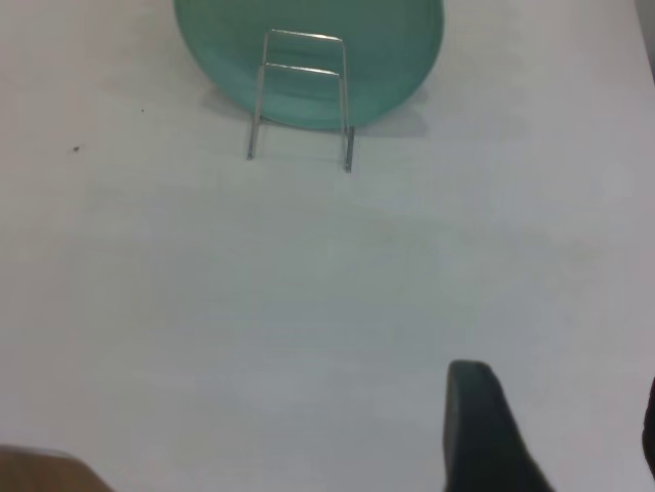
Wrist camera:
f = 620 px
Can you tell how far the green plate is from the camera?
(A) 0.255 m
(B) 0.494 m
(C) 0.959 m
B
